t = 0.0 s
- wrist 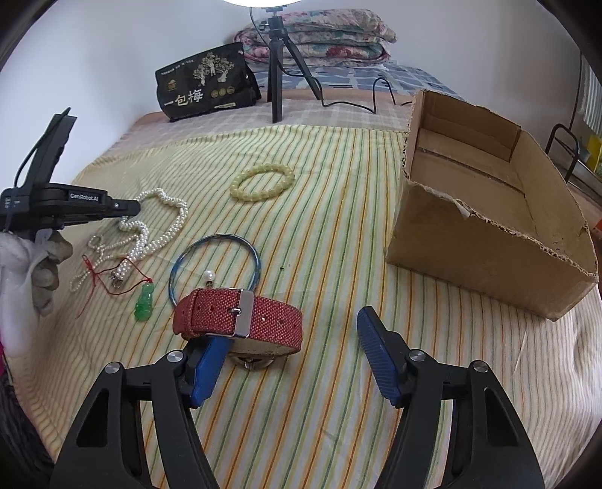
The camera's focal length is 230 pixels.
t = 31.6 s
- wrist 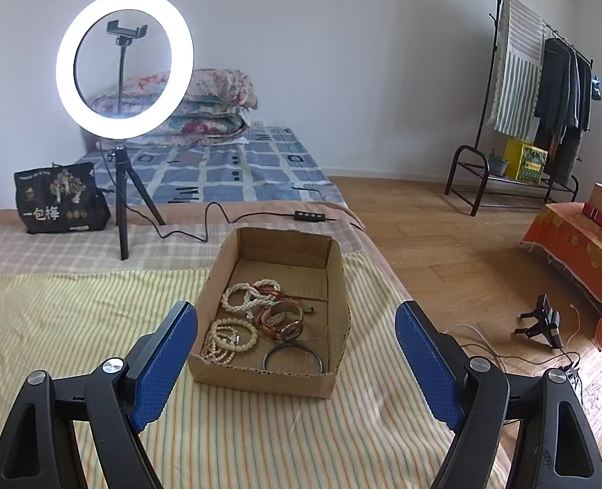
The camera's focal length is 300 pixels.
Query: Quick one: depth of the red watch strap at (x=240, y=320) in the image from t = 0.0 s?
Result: 8 centimeters.
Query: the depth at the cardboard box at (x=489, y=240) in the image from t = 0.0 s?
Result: Approximately 8 centimeters.
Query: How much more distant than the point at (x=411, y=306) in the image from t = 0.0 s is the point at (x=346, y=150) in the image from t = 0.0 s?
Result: 11 centimeters, approximately.
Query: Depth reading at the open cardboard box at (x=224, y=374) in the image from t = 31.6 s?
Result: Somewhere near 28 centimeters.
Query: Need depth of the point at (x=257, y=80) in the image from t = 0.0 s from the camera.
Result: Roughly 71 centimeters from the viewpoint.
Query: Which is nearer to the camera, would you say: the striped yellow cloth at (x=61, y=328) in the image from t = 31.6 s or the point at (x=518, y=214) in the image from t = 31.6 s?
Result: Going with the striped yellow cloth at (x=61, y=328) in the image from t = 31.6 s.
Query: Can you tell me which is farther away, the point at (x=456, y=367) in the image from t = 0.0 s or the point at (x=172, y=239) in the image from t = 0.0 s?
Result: The point at (x=172, y=239) in the image from t = 0.0 s, it's more distant.
